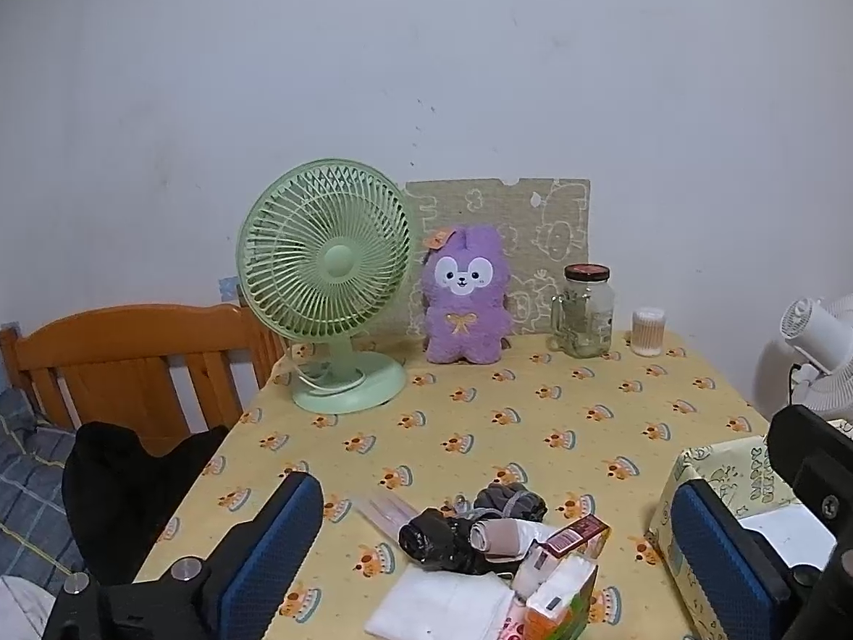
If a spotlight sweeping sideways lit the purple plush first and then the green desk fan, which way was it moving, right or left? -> Left.
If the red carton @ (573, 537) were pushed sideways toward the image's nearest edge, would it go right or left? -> Right.
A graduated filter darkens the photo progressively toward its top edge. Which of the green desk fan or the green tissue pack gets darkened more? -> The green desk fan.
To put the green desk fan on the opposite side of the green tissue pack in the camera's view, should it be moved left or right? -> Right.
